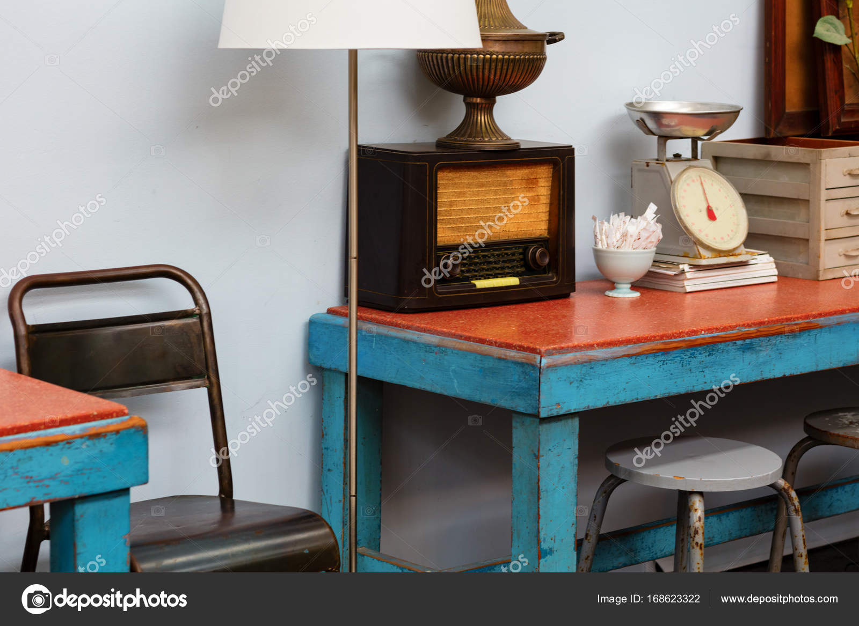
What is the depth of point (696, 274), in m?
2.740
